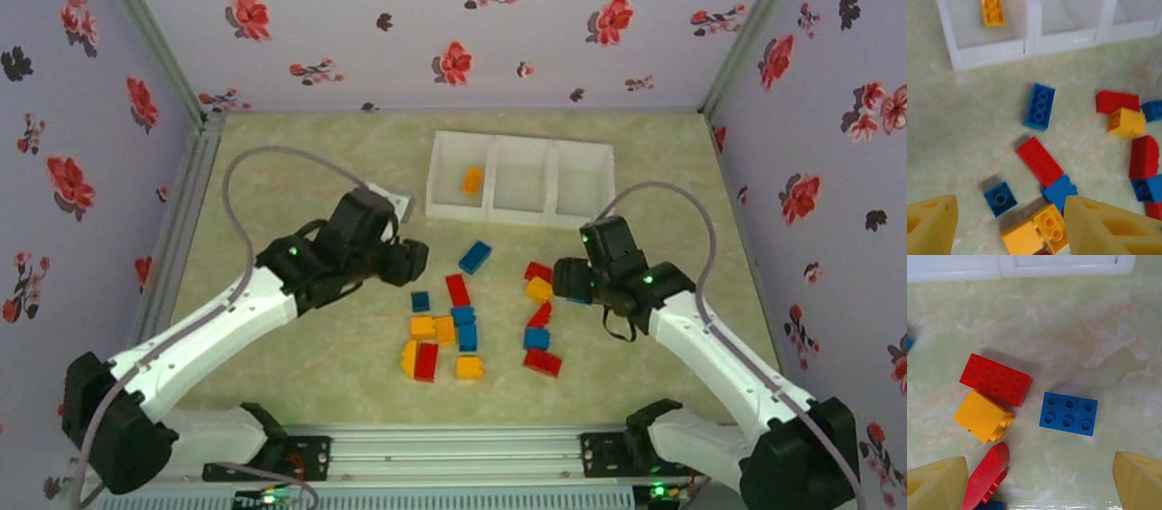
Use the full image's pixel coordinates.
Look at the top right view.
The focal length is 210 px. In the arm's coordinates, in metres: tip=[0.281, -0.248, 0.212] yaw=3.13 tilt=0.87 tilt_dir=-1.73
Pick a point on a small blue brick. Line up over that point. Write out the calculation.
Small blue brick: pixel (1000, 199)
Spot straight below the gripper: (987, 198)
Error right in the picture ≈ 0.017 m
Error up in the picture ≈ -0.001 m
Picture right, in the arm's axes = (cos(yaw), sin(yaw)) = (cos(3.13), sin(3.13)) = (-1.000, 0.012)
Picture up, in the arm's axes = (-sin(yaw), cos(yaw)) = (-0.012, -1.000)
Move = error right × picture right + error up × picture up = 0.017 × (-1.000, 0.012) + (-0.001) × (-0.012, -1.000) = (-0.017, 0.001) m
Goal = tip + move = (0.281, -0.248) + (-0.017, 0.001) = (0.264, -0.247) m
Distance to move = √((-0.017)² + 0.001²) = 0.017 m
Lined up already (within 0.02 m)? 0.017 < 0.02, so yes
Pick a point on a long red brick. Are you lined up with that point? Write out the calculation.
Long red brick: pixel (1040, 161)
Spot straight below the gripper: (987, 198)
Error right in the picture ≈ 0.067 m
Error up in the picture ≈ 0.049 m
Picture right, in the arm's axes = (cos(yaw), sin(yaw)) = (cos(3.13), sin(3.13)) = (-1.000, 0.012)
Picture up, in the arm's axes = (-sin(yaw), cos(yaw)) = (-0.012, -1.000)
Move = error right × picture right + error up × picture up = 0.067 × (-1.000, 0.012) + 0.049 × (-0.012, -1.000) = (-0.068, -0.048) m
Goal = tip + move = (0.281, -0.248) + (-0.068, -0.048) = (0.213, -0.296) m
Distance to move = √((-0.068)² + (-0.048)²) = 0.083 m
Lined up (within 0.02 m)? 0.083 ≥ 0.02, so no
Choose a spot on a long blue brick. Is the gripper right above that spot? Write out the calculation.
Long blue brick: pixel (1040, 106)
Spot straight below the gripper: (987, 198)
Error right in the picture ≈ 0.070 m
Error up in the picture ≈ 0.129 m
Picture right, in the arm's axes = (cos(yaw), sin(yaw)) = (cos(3.13), sin(3.13)) = (-1.000, 0.012)
Picture up, in the arm's axes = (-sin(yaw), cos(yaw)) = (-0.012, -1.000)
Move = error right × picture right + error up × picture up = 0.070 × (-1.000, 0.012) + 0.129 × (-0.012, -1.000) = (-0.072, -0.128) m
Goal = tip + move = (0.281, -0.248) + (-0.072, -0.128) = (0.209, -0.376) m
Distance to move = √((-0.072)² + (-0.128)²) = 0.147 m
Lined up (within 0.02 m)? 0.147 ≥ 0.02, so no
